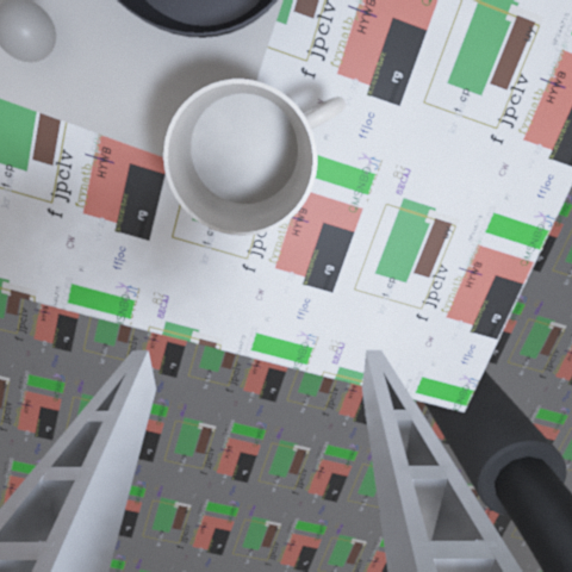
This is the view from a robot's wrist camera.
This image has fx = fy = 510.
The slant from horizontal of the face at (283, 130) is 0°.
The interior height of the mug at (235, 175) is 106 mm.
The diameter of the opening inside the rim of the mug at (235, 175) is 86 mm.
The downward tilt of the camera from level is 71°.
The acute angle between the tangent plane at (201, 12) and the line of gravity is 90°.
